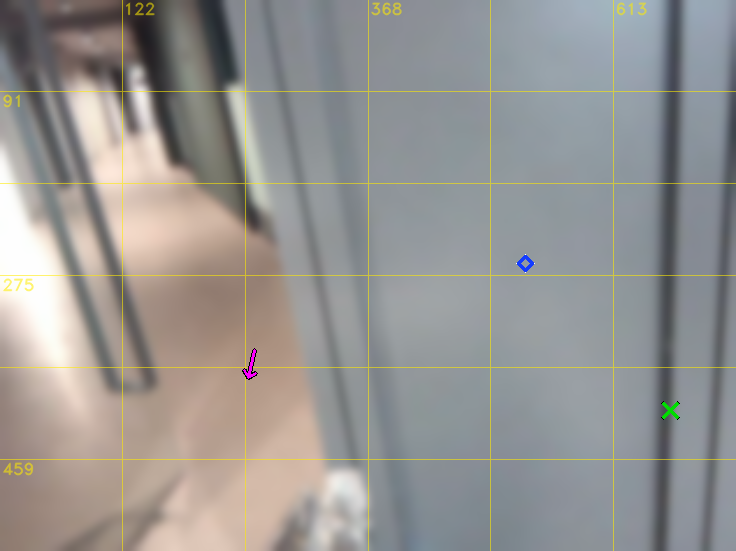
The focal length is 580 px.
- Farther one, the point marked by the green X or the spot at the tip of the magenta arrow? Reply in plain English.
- The spot at the tip of the magenta arrow lies farther out.
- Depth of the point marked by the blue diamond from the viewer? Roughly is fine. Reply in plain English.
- 15in from the camera.
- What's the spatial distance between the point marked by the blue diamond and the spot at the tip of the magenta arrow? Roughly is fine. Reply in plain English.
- Roughly 87in in a straight line.
